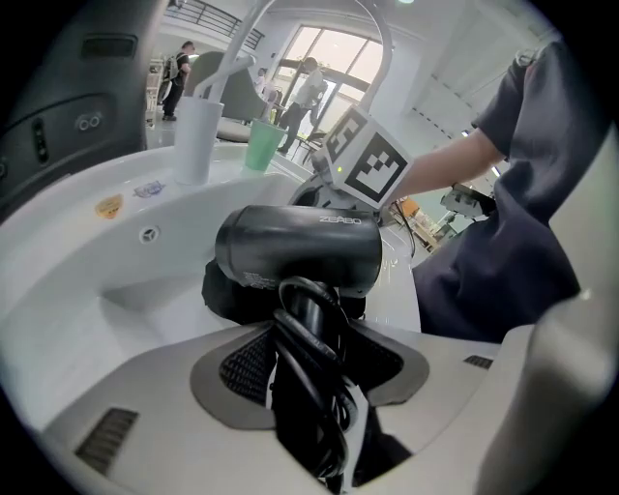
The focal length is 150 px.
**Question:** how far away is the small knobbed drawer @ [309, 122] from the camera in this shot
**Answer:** No small knobbed drawer visible

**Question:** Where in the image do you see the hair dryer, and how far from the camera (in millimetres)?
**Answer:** [301, 250], 103 millimetres

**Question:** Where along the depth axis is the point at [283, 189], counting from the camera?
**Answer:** 336 millimetres

